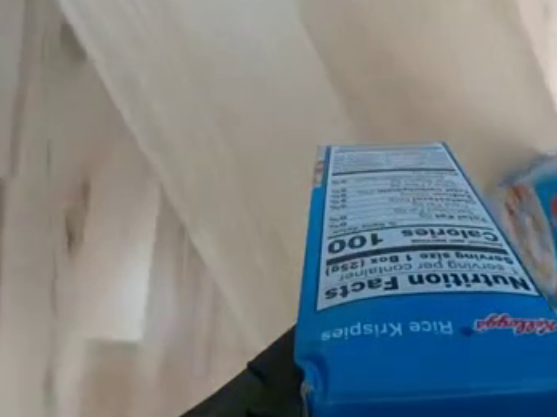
Question: camera to the spot at (405, 120) distance pls
Use meters. Return JSON.
Answer: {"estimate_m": 0.256}

Question: Which is more close to camera, the spot at (466, 213) or the spot at (44, 310)? Return JSON.
Answer: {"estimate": "spot at (466, 213)"}

Question: what is distance of the spot at (325, 379) to the camera
Use meters. Return JSON.
Answer: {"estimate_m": 0.064}

